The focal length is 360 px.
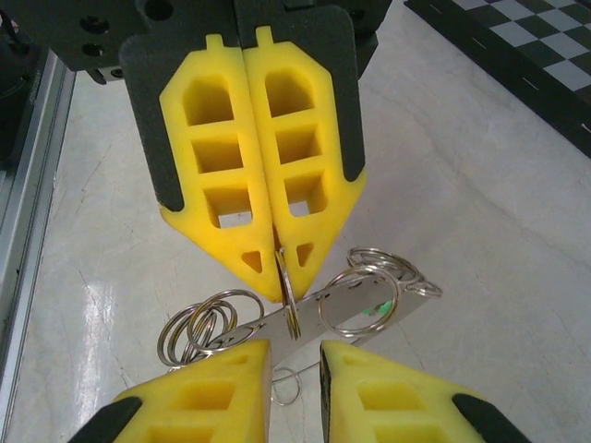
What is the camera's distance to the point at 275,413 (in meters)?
0.226

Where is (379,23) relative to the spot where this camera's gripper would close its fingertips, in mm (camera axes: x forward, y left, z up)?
(25, -28, 100)

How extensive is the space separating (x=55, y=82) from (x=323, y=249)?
1.300 feet

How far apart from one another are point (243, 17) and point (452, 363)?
10.06 inches

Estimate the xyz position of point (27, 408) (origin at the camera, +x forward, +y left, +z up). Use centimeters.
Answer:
(21.7, 15.9, -11.2)

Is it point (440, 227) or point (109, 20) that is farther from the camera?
point (440, 227)

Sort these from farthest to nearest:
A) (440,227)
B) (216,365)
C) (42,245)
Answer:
(440,227), (42,245), (216,365)

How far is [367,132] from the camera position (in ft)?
1.195

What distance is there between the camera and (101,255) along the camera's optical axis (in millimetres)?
272

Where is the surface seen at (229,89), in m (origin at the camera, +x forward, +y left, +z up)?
(0.080, 0.014, 0.030)

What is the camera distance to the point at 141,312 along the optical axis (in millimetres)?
252

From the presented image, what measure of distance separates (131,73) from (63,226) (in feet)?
0.829

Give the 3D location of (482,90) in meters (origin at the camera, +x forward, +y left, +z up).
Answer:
(0.416, -0.221, 0.152)

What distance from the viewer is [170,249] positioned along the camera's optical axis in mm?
279

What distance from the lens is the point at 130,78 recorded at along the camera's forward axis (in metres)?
0.078

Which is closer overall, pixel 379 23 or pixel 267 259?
pixel 267 259

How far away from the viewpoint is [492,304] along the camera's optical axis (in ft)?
0.910

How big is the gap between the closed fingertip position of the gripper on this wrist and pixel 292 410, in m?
0.159

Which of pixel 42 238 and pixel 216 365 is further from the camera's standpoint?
pixel 42 238

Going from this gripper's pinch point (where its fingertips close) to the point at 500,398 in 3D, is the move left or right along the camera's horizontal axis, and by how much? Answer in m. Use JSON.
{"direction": "right", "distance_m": 0.139}

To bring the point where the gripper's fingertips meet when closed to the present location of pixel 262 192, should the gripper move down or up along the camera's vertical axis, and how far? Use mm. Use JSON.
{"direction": "up", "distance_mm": 42}

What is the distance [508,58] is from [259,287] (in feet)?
1.468

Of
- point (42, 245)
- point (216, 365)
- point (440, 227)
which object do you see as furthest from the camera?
point (440, 227)

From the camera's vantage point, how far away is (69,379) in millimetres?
227

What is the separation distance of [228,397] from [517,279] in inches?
11.56

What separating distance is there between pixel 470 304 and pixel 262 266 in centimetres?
24.0

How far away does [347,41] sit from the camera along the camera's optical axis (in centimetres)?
8.3
